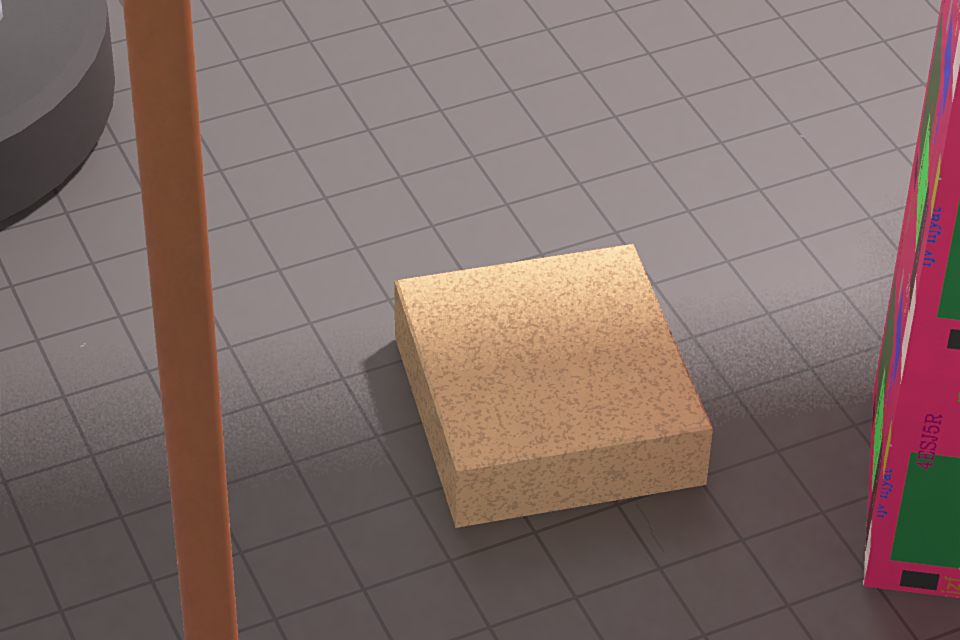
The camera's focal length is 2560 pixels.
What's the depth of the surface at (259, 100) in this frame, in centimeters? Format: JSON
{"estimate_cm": 77}
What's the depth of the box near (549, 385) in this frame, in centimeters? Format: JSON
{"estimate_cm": 65}
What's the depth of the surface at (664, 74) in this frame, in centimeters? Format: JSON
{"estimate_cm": 78}
